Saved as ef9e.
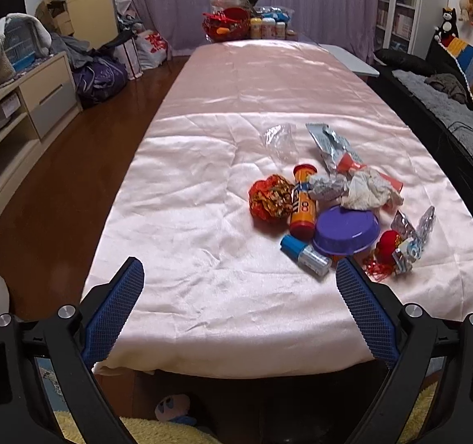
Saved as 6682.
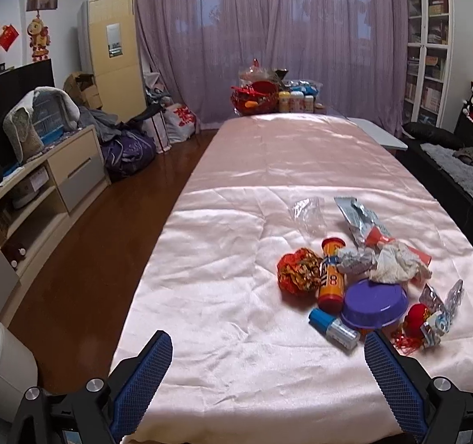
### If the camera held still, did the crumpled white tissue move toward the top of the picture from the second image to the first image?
yes

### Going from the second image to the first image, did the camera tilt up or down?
down

